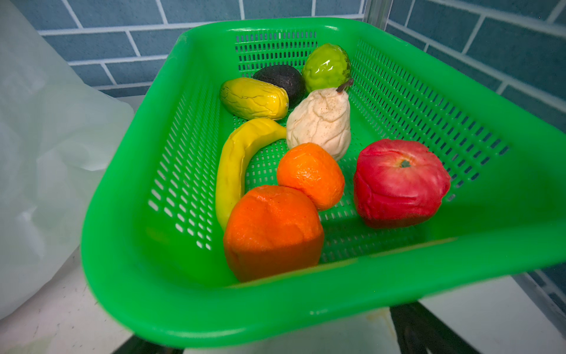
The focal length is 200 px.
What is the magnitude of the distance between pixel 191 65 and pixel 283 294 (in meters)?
0.25

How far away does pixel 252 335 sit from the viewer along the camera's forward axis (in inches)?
2.42

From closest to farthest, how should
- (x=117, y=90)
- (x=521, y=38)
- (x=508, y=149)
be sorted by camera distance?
(x=508, y=149) < (x=521, y=38) < (x=117, y=90)

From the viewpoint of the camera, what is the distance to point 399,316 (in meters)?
0.08

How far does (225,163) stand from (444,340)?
0.18 metres

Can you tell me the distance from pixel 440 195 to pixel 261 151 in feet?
0.57

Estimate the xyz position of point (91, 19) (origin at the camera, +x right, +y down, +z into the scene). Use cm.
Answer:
(-30.2, -23.8, 30.8)

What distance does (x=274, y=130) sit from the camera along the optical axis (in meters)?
0.23

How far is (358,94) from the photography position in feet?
0.99

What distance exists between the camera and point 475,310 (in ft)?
0.49

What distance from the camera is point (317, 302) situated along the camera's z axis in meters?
0.07

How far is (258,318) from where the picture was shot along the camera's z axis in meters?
0.06

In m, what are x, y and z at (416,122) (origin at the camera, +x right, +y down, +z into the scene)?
(0.137, -0.061, 0.211)

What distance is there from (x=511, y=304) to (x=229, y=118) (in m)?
0.34

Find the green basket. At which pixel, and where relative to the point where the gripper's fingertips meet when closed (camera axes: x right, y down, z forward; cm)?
(398, 301), offset (4.0, -1.2, -2.4)

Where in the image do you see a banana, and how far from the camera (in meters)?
(235, 158), 0.198 meters

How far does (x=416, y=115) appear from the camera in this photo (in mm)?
210

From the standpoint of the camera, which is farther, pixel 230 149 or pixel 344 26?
pixel 344 26

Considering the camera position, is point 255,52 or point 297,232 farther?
point 255,52
